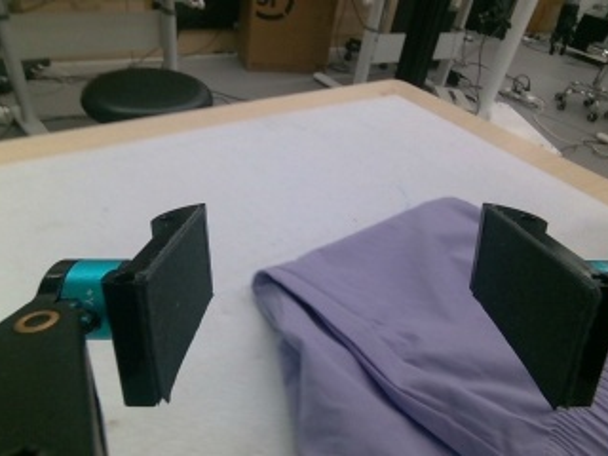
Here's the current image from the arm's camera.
Q1. Find out if the surface at (331, 67) is farther than 200 centimetres from the camera
Return a boolean.
A1. true

Q2. In this photo, does the surface at (365, 373) lie less than 48 centimetres from the point the shot was taken from? Return a boolean.
A2. true

Q3. is the surface at (335, 84) further away than 300 centimetres from cam
Return a boolean.
A3. false

Q4. In this picture, how far from the camera is the surface at (52, 236)? Give it in centimetres. No need to be exact.
A4. 28

Q5. Distance of the surface at (432, 251) from the lens? Give it in centimetres. No need to be exact.
A5. 30

Q6. How far away from the viewer does the surface at (470, 73) sit? Give it in centimetres. No need to be exact.
A6. 289

Q7. From the camera, how far is the surface at (230, 40)? Give it in centimetres. No need to be exact.
A7. 261

